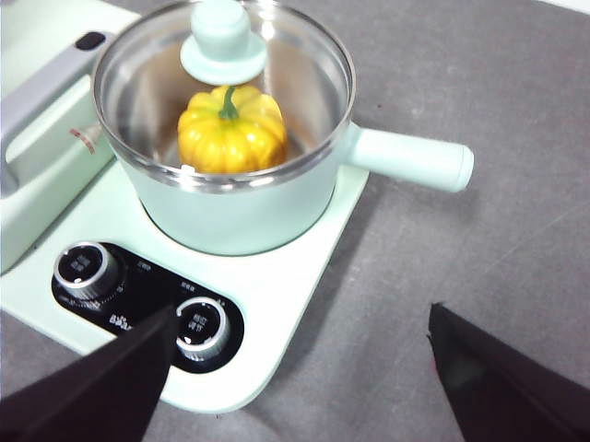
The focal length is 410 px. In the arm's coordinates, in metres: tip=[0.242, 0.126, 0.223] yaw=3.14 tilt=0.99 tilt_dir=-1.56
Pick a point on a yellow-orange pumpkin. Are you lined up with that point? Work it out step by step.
Yellow-orange pumpkin: at (230, 129)
Spot straight below the gripper: (305, 432)
Gap right in the picture: about -0.051 m
Gap up in the picture: about 0.169 m
Picture right, in the arm's axes = (cos(yaw), sin(yaw)) = (cos(3.14), sin(3.14)) = (-1.000, 0.002)
Picture up, in the arm's axes = (-sin(yaw), cos(yaw)) = (-0.002, -1.000)
Move = gap right * picture right + gap up * picture up = -0.051 * (-1.000, 0.002) + 0.169 * (-0.002, -1.000) = (0.051, -0.169) m
Goal = tip + move = (0.242, 0.126) + (0.051, -0.169) = (0.293, -0.043) m
Length of the move = sqrt(0.051^2 + (-0.169)^2) = 0.177 m
Lined up (within 0.02 m)? 0.177 >= 0.02, so no
